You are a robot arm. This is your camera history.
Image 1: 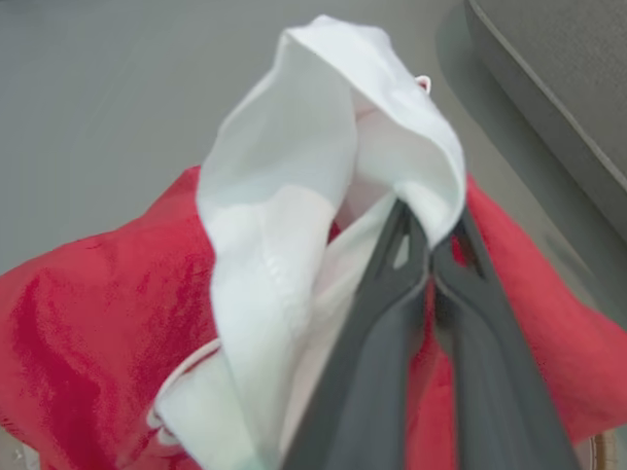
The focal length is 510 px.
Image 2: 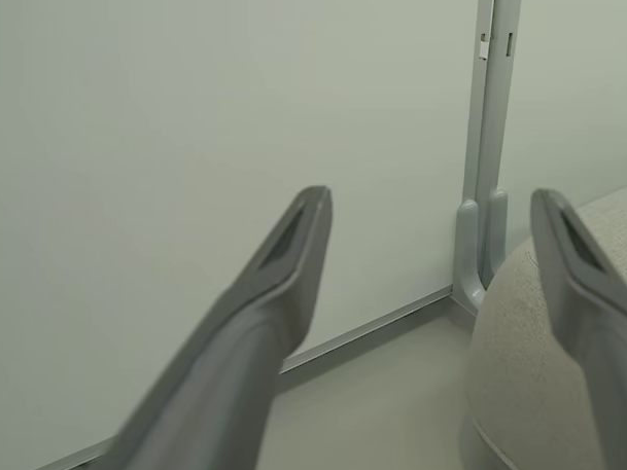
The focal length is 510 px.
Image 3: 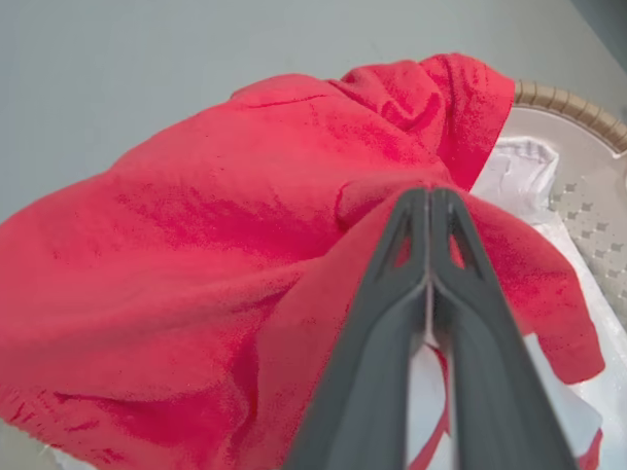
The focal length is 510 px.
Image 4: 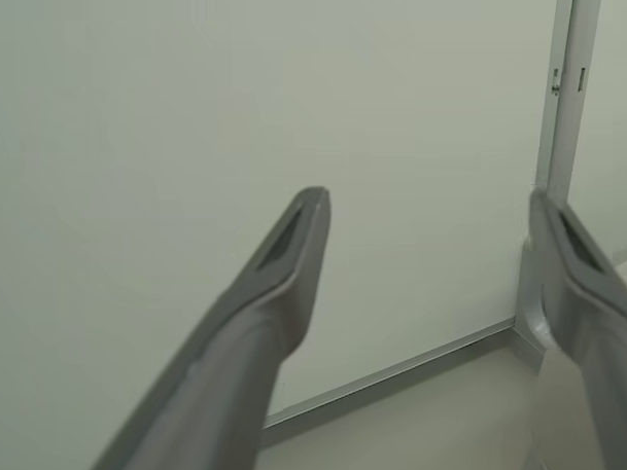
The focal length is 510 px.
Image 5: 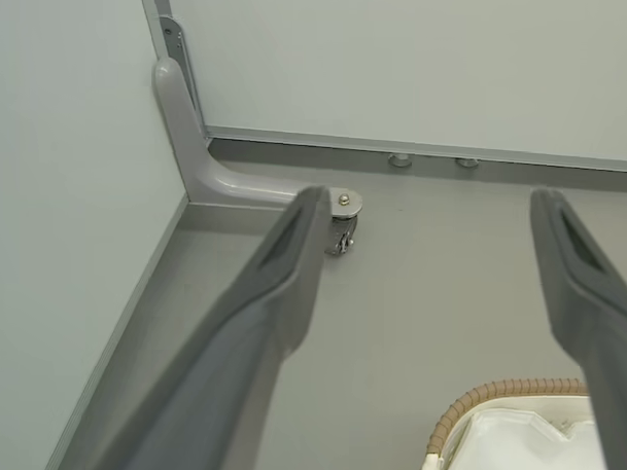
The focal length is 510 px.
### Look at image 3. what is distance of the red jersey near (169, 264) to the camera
About 16.8 cm

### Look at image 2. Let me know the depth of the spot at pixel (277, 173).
About 60.2 cm

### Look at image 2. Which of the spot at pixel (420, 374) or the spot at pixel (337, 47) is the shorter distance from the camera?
The spot at pixel (337, 47)

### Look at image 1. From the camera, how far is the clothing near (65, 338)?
About 25.7 cm

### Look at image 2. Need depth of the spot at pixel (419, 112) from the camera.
About 65.6 cm

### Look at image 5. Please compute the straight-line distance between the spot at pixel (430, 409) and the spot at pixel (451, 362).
About 5.8 cm

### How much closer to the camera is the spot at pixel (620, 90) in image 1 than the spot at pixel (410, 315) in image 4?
40.8 cm

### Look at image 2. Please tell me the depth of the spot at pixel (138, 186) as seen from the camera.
About 53.8 cm

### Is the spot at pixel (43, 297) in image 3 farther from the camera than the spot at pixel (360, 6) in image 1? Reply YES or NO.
NO

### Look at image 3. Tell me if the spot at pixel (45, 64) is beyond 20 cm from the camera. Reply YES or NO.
YES

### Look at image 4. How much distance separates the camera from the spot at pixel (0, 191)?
About 48.0 cm

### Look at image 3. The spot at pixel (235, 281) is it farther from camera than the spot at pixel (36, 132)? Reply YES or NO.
NO

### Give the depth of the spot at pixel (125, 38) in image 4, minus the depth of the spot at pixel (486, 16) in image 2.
-18.4 cm

